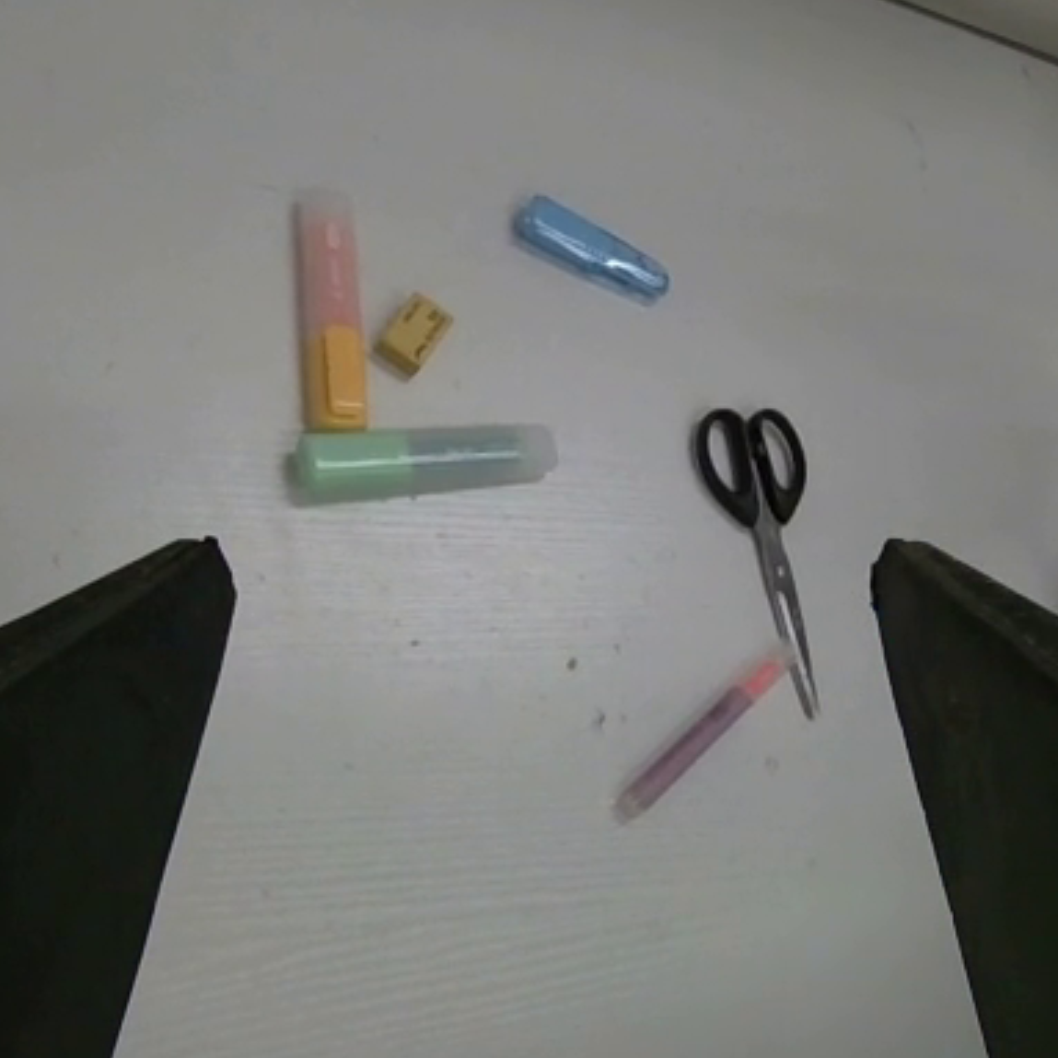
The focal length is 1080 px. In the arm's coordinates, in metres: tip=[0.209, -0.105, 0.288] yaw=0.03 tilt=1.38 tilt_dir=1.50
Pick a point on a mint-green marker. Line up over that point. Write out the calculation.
Mint-green marker: pixel (343, 468)
Where the gripper would land: (214, 817)
Gap right in the image ≈ 0.028 m
Gap up in the image ≈ 0.133 m
Image right, in the arm's axes = (cos(yaw), sin(yaw)) = (cos(0.03), sin(0.03)) = (1.000, 0.030)
Image up, in the arm's axes = (-sin(yaw), cos(yaw)) = (-0.030, 1.000)
Move = gap right × image right + gap up × image up = 0.028 × (1.000, 0.030) + 0.133 × (-0.030, 1.000) = (0.024, 0.134) m
Goal = tip + move = (0.209, -0.105) + (0.024, 0.134) = (0.233, 0.029) m
Length of the move = √(0.024² + 0.134²) = 0.136 m
Lined up already (within 0.02 m)? 0.136 ≥ 0.02, so no
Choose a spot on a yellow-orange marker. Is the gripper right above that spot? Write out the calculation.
Yellow-orange marker: pixel (330, 319)
Where the gripper would land: (214, 817)
Gap right in the image ≈ 0.016 m
Gap up in the image ≈ 0.203 m
Image right, in the arm's axes = (cos(yaw), sin(yaw)) = (cos(0.03), sin(0.03)) = (1.000, 0.030)
Image up, in the arm's axes = (-sin(yaw), cos(yaw)) = (-0.030, 1.000)
Move = gap right × image right + gap up × image up = 0.016 × (1.000, 0.030) + 0.203 × (-0.030, 1.000) = (0.010, 0.203) m
Goal = tip + move = (0.209, -0.105) + (0.010, 0.203) = (0.219, 0.098) m
Length of the move = √(0.010² + 0.203²) = 0.203 m
Lined up (within 0.02 m)? 0.203 ≥ 0.02, so no
